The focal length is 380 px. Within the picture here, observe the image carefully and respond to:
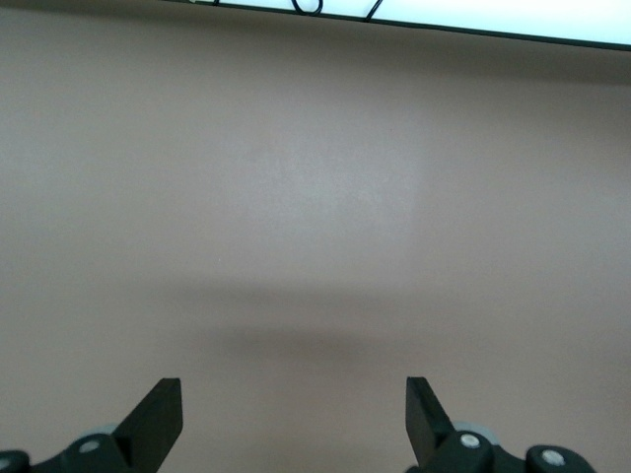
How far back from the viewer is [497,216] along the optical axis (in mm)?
557

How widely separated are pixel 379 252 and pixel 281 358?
20.9cm

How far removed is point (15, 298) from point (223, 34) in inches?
19.02

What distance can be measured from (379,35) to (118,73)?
0.376 m

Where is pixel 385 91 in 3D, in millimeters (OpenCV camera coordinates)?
(97, -216, 549)

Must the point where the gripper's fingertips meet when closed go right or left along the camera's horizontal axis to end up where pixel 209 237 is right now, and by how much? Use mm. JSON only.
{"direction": "left", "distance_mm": 147}

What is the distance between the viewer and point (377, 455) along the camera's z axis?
0.562 metres

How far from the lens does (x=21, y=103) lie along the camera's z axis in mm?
540

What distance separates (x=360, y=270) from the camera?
555 mm

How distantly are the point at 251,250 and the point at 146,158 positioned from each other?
20.1 centimetres

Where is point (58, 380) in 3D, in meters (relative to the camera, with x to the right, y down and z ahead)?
(-0.378, 0.204, 0.551)

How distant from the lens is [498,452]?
0.105 meters

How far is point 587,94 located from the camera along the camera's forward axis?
0.554m

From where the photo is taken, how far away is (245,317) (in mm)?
554

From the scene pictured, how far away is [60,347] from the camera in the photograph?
0.550m

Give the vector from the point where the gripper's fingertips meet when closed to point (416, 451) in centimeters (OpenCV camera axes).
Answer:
(4.5, 1.2, -3.2)

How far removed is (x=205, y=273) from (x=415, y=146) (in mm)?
355

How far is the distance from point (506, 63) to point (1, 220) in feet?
2.502

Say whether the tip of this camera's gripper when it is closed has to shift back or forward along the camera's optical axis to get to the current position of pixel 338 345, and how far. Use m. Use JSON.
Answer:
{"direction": "forward", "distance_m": 0.393}

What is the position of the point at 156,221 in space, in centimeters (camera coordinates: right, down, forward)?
(-23.3, -2.8, 54.8)

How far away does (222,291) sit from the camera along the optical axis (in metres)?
0.552

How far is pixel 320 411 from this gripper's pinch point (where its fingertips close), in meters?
0.438
